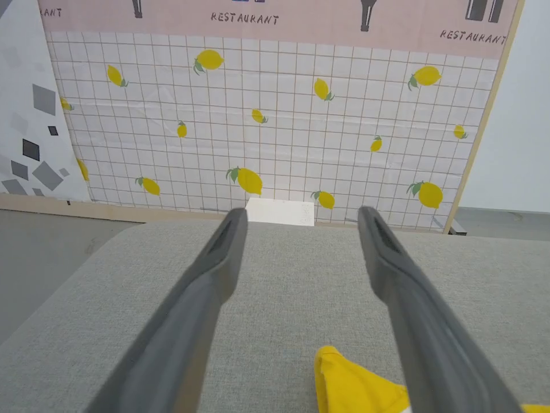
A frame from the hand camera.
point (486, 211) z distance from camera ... 109 cm
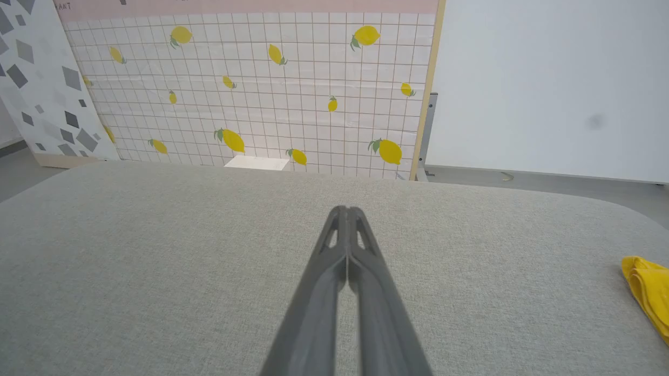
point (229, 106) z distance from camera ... 95 cm
